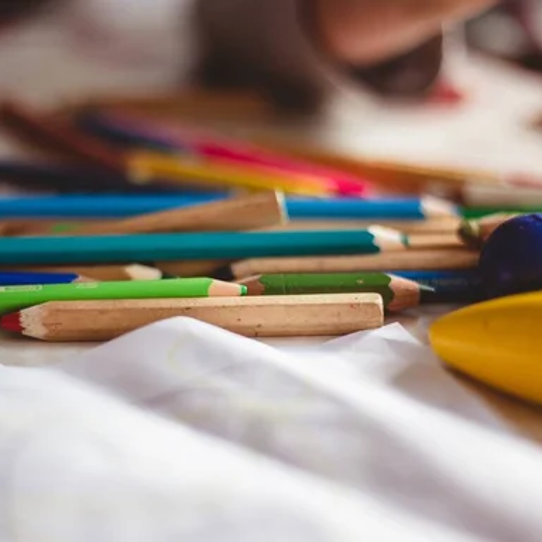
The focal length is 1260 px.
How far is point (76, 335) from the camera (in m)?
0.282
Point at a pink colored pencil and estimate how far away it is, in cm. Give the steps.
Position in the image: (240, 153)
Edges: (102, 116), (370, 189)
Size in the image = sqrt((370 - 102)**2 + (189 - 116)**2) = 278 px
Physical size ~ 8.7 cm
Distance = focal length * physical size / size in the image = 1260 * 8.7 / 278 = 39.4 cm
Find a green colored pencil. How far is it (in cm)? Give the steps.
Position in the image: (342, 285)
Edges: (239, 281), (434, 291)
Size in the image = sqrt((434 - 239)**2 + (291 - 281)**2) = 195 px
Physical size ~ 4.5 cm
Distance = focal length * physical size / size in the image = 1260 * 4.5 / 195 = 29.1 cm
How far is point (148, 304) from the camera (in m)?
0.280
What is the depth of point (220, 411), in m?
0.259
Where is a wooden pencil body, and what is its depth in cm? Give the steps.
Position in the image: (209, 311)
Edges: (20, 319), (381, 311)
Size in the image = sqrt((381 - 20)**2 + (319 - 311)**2) = 361 px
Physical size ~ 8.1 cm
Distance = focal length * physical size / size in the image = 1260 * 8.1 / 361 = 28.3 cm
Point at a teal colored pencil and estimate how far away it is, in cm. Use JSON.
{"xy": [165, 246], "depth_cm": 30.4}
